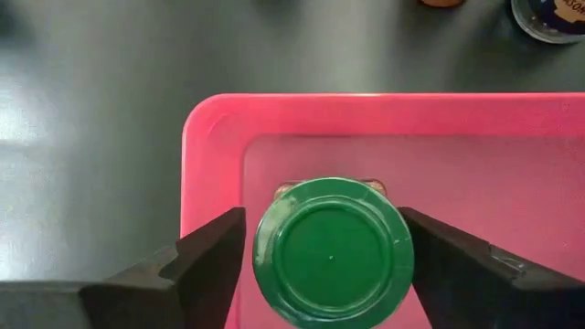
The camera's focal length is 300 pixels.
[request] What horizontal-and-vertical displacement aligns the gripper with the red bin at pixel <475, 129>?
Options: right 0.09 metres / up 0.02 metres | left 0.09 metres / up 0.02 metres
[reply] right 0.09 metres / up 0.02 metres
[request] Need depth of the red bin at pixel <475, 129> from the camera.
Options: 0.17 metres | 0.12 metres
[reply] 0.17 metres
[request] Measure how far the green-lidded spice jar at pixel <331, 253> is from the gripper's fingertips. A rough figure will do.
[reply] 0.03 metres
